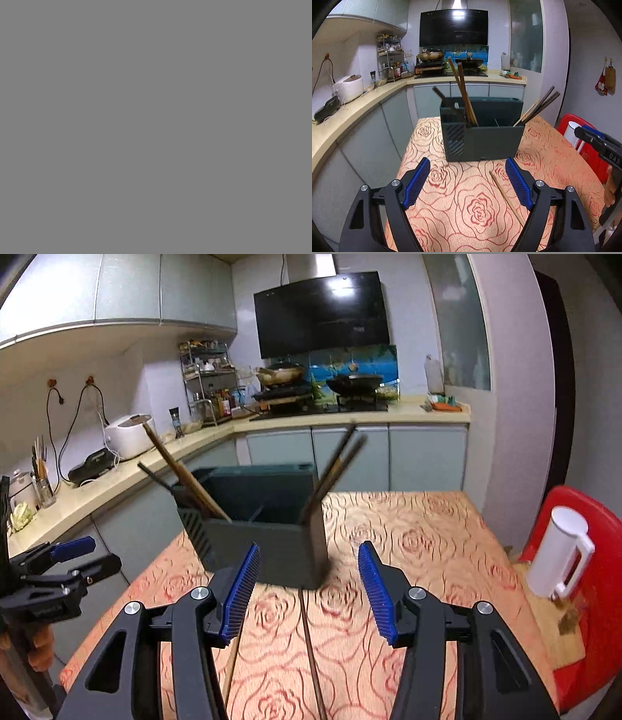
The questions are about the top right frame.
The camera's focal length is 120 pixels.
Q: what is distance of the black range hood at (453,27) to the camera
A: 1.049 metres
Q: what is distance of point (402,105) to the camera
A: 0.968 metres
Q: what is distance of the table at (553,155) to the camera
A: 0.335 metres
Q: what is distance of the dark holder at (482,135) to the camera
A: 0.282 metres
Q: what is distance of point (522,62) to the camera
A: 1.065 metres
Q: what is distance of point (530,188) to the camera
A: 0.068 metres
